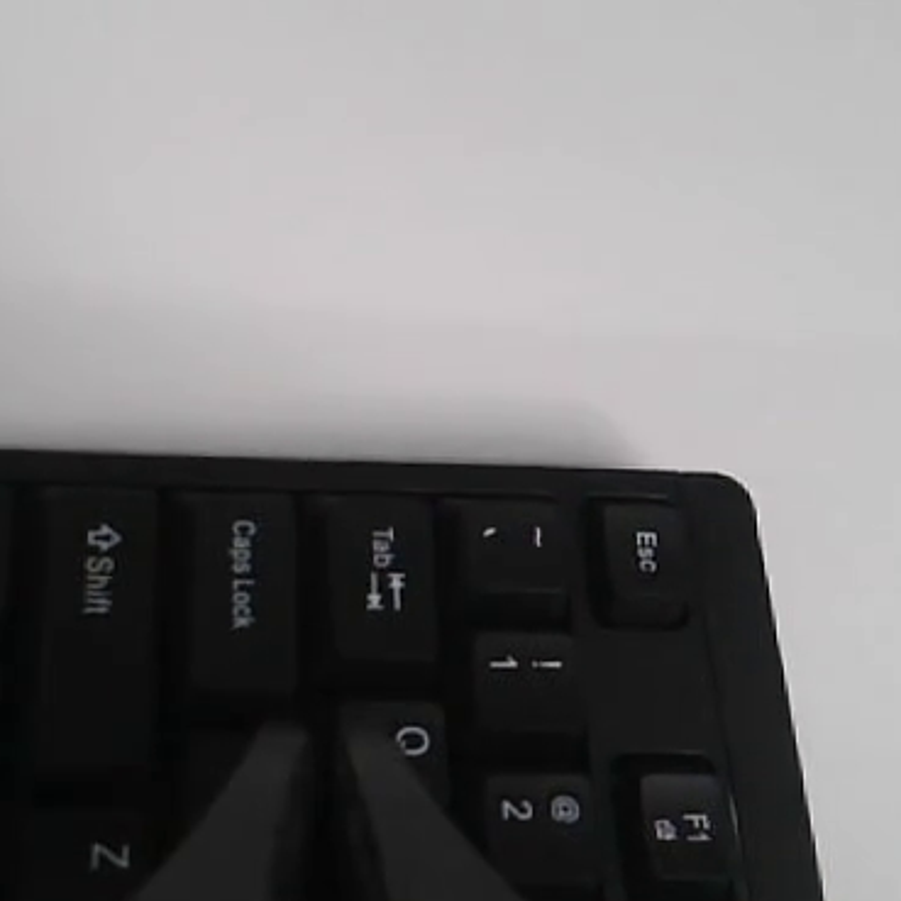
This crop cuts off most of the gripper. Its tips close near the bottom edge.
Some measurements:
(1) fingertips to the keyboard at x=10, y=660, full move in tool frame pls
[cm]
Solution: 3.9 cm to the left / 0.5 cm up / 3.8 cm forward
